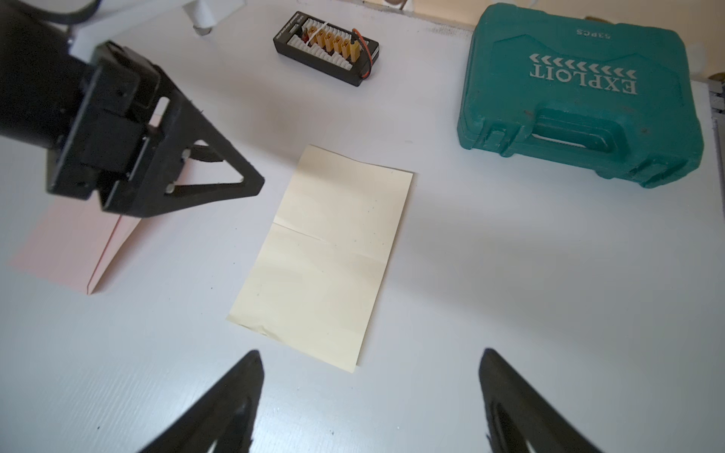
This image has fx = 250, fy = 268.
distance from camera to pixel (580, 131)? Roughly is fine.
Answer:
28 centimeters
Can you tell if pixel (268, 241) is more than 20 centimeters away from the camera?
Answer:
yes
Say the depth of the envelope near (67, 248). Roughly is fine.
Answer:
29 centimeters
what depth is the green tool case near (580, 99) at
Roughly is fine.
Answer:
28 centimeters
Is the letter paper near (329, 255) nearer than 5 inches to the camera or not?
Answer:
no
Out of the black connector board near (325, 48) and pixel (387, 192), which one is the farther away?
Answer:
the black connector board near (325, 48)
